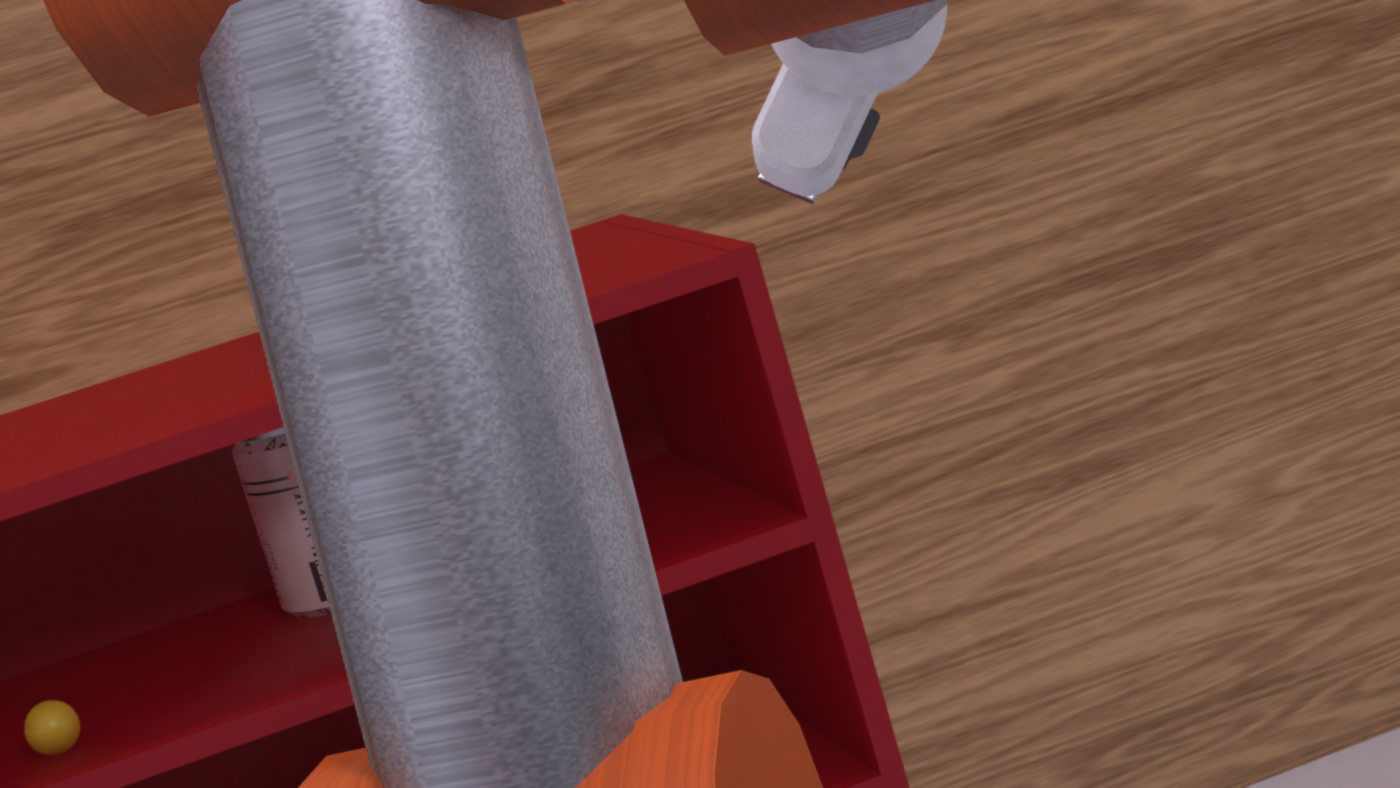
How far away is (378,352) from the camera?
0.663 m

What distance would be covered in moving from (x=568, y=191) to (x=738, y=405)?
962 mm

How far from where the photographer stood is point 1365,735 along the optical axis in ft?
10.139

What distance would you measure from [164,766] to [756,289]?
0.417 metres

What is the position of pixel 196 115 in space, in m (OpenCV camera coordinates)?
(-0.428, -0.237, 2.718)

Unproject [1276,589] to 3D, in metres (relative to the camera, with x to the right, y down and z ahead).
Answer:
(0.549, 0.186, 3.047)

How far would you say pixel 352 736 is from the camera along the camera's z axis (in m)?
2.059

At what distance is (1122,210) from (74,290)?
958mm

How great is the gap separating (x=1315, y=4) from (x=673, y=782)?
244.5cm

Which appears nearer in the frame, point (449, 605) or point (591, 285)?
point (449, 605)

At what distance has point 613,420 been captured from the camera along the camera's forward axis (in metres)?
0.696

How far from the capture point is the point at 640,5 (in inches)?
110.77

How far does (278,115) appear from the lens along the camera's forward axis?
0.664m

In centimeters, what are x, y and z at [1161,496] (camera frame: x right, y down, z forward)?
(43.3, 9.6, 300.3)

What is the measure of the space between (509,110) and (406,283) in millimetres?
45

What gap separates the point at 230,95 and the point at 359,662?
0.404ft

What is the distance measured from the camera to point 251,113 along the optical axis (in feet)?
2.188

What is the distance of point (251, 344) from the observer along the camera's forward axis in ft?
6.460

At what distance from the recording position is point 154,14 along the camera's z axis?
666mm
